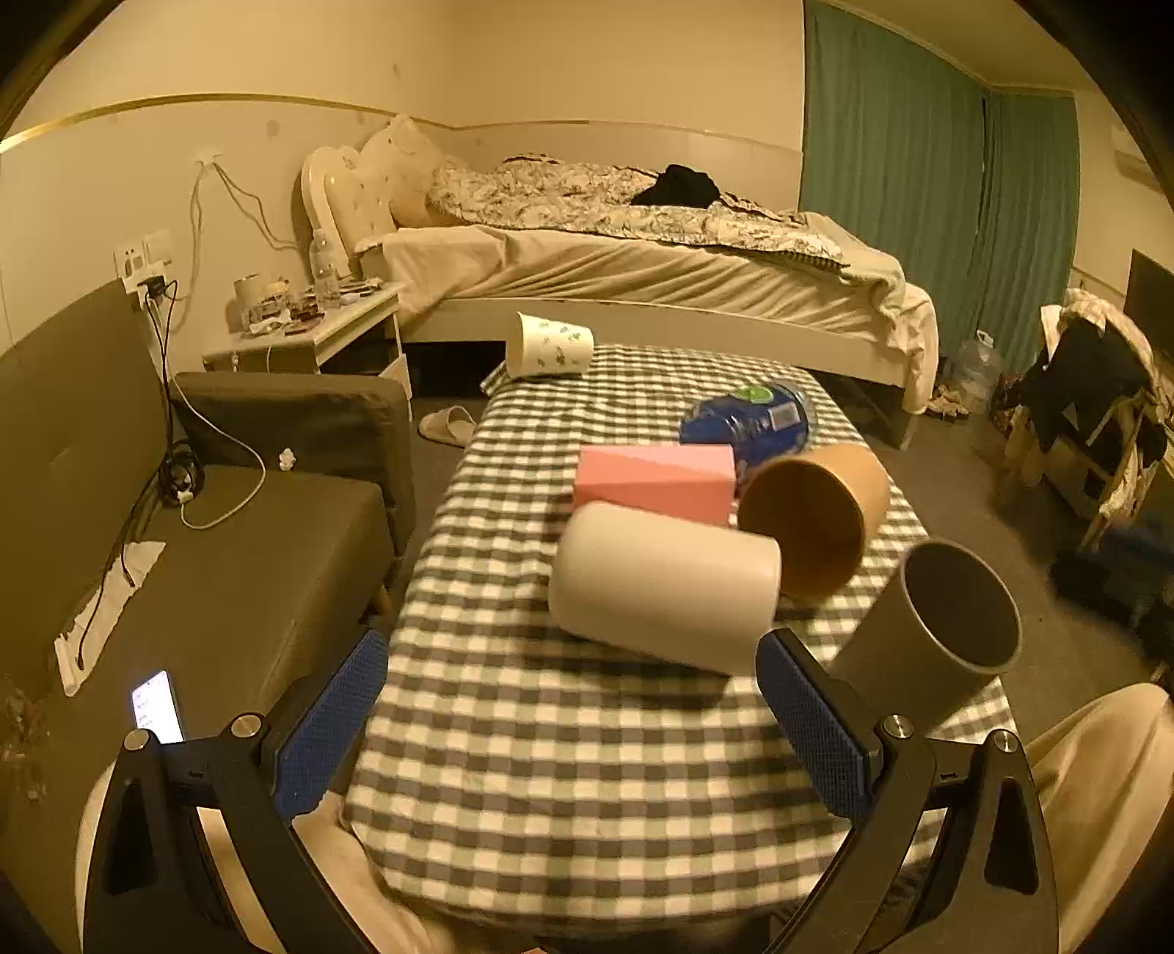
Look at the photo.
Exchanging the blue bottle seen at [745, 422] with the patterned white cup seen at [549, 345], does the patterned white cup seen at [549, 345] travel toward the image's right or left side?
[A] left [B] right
[B]
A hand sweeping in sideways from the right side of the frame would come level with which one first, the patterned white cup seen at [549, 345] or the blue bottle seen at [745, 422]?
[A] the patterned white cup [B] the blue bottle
[B]
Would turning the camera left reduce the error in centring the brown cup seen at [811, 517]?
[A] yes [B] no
[B]
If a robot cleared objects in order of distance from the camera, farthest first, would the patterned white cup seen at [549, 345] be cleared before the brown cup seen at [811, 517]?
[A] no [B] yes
[B]
